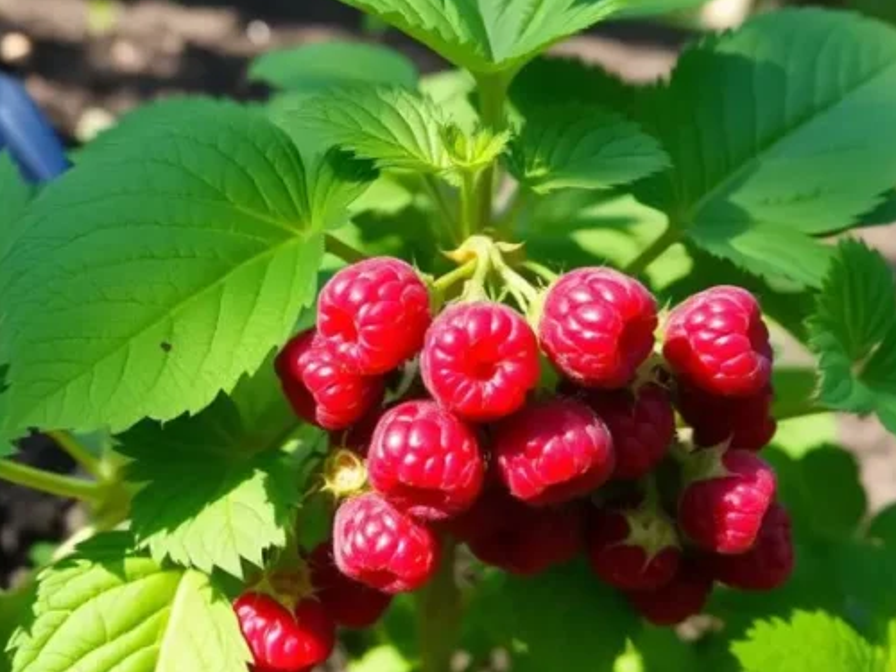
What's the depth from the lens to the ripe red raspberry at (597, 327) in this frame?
0.233 meters.
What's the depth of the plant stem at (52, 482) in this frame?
0.296 meters.
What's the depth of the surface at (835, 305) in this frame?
0.283 meters.
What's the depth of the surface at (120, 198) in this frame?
0.256 meters.
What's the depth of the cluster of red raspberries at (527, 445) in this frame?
0.236 meters.
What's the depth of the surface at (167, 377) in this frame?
0.246 meters.
